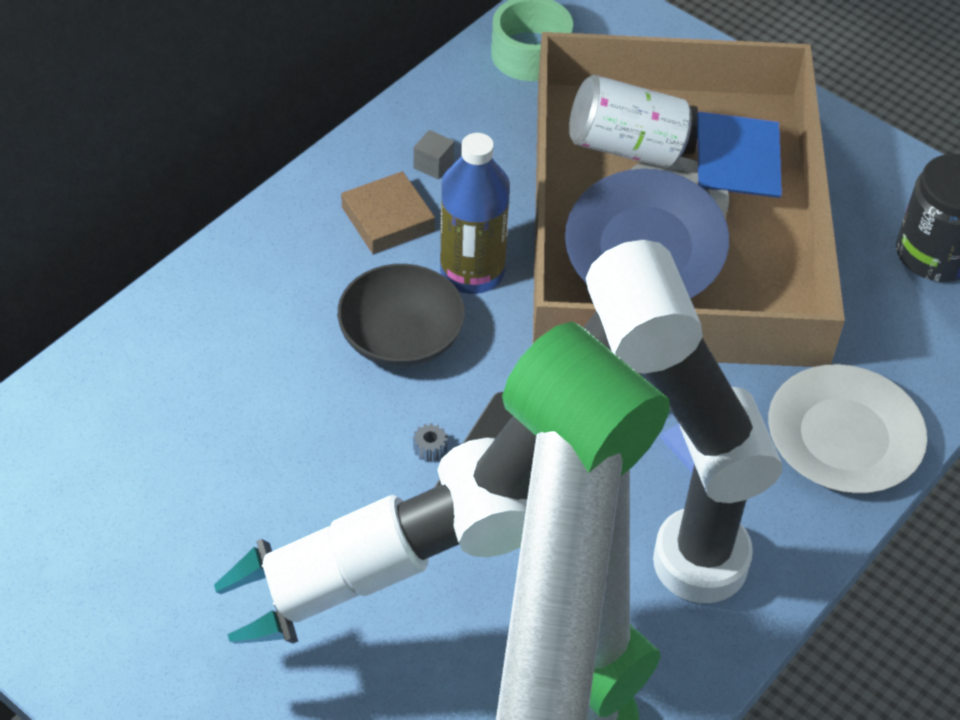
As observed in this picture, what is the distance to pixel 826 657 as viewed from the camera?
2.339 metres

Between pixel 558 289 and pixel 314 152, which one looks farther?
pixel 314 152

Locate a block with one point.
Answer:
(433, 154)

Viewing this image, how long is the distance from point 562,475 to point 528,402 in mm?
50

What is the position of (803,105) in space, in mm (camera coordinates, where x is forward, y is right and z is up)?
(1919, 359, 282)

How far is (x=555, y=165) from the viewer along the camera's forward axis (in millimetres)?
1901

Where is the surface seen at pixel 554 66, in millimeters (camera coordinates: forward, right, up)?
(1960, 84, 333)

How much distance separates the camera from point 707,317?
5.530 feet

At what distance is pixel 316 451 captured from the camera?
1.658 meters

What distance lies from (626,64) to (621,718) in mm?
809

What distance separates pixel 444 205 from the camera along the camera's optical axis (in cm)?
171.0

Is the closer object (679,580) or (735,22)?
(679,580)

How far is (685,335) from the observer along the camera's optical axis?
124.4cm

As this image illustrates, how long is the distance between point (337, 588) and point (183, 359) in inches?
16.12

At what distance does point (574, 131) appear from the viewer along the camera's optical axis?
70.73 inches

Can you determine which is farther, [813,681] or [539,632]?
[813,681]

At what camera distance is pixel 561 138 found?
6.323ft

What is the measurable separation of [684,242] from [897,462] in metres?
0.310
